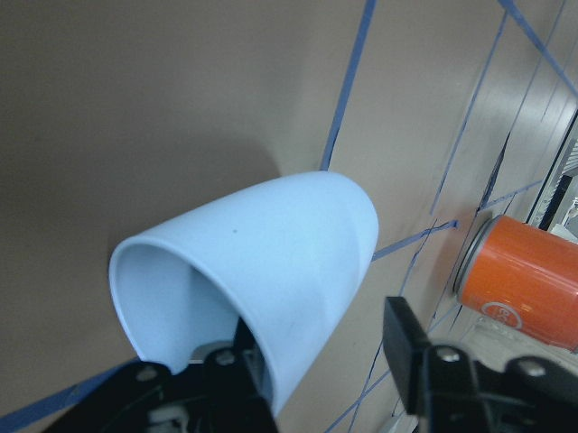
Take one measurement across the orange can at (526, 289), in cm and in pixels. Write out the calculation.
Actual size: about 16.5 cm
Edges: (511, 326), (550, 234)
Size in the image = sqrt((550 - 511)^2 + (326 - 234)^2) = 100 px
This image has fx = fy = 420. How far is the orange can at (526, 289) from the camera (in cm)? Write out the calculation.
Depth = focal length * actual size / size in the image = 420 * 16.5 / 100 = 69.3 cm
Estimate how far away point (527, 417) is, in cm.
9.7
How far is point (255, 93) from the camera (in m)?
0.180
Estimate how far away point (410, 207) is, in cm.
39.7
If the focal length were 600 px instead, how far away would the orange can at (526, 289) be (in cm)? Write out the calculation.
Depth = focal length * actual size / size in the image = 600 * 16.5 / 100 = 99.0 cm
